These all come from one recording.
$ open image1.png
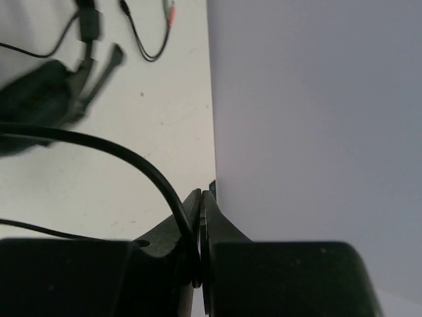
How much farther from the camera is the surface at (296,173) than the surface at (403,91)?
0.165 meters
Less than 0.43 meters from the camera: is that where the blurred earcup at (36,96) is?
yes
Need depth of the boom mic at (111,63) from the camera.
0.234 meters
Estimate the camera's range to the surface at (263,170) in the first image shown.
0.643 meters
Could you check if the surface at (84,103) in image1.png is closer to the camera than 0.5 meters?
yes
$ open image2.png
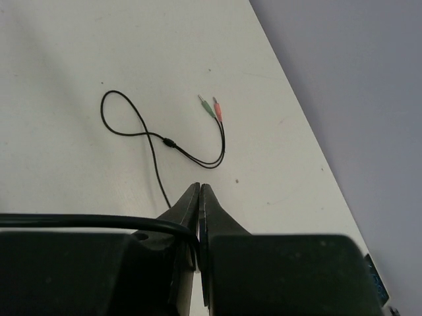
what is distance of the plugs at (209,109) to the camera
0.449 meters
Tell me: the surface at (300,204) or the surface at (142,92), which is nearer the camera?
the surface at (142,92)
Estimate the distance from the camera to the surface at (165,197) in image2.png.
0.396 meters
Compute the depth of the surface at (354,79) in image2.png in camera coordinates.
0.444 meters
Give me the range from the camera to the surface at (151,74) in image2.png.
0.424 meters
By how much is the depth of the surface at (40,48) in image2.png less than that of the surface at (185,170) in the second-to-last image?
0.235 meters
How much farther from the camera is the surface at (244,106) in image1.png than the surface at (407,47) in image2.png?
0.238 meters
